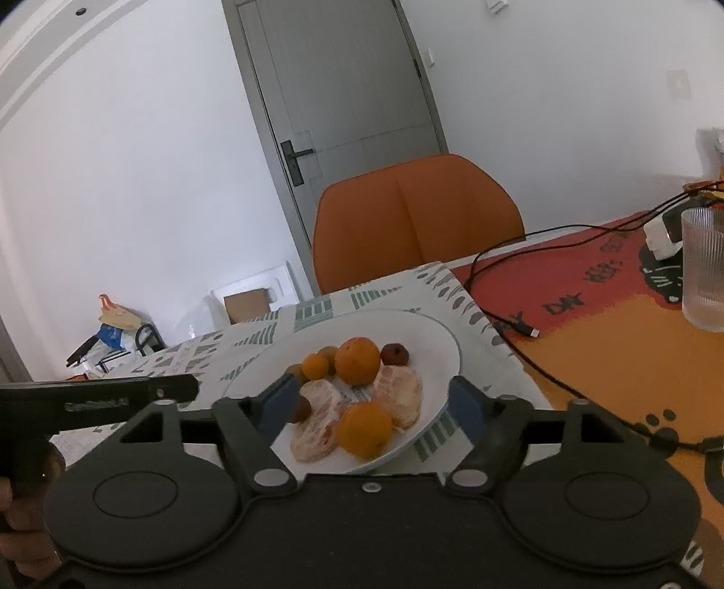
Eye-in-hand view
Estimate the distance from the camera to the surface at (440, 268).
A. 0.302 metres B. 0.491 metres
B.
whether the surface at (550, 94) is farther from the viewer than the surface at (571, 316)
A. No B. Yes
B.
Range to the surface at (577, 419)?
A. 0.038 metres B. 0.265 metres C. 0.138 metres D. 0.072 metres
D.
